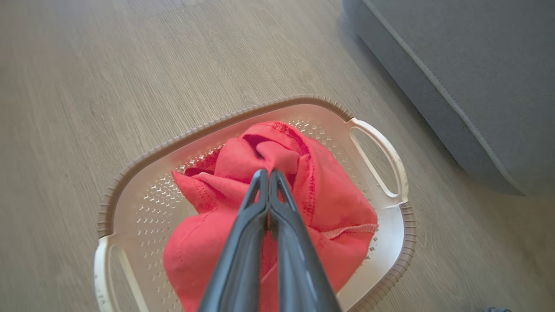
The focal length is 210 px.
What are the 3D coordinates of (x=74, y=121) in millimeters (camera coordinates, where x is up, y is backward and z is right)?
(48, -351, -343)

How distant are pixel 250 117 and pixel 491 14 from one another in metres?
0.339

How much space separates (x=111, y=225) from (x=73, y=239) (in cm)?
19.6

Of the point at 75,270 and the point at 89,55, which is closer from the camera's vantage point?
the point at 75,270

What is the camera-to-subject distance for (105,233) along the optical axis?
0.183m

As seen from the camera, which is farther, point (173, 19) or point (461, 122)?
point (173, 19)

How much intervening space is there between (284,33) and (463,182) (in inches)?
20.40

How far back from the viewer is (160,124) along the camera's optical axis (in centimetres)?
37.4

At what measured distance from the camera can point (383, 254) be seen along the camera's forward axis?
0.788 ft

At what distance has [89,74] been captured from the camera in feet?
1.242

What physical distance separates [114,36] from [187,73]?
0.544ft

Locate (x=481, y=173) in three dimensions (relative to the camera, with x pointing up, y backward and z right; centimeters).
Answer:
(-4.3, -36.8, 37.3)

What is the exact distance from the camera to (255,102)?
1.372 ft

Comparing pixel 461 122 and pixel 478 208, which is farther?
pixel 478 208

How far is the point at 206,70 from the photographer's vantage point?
0.421m

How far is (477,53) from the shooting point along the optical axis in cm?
28.6

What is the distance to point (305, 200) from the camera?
0.121m
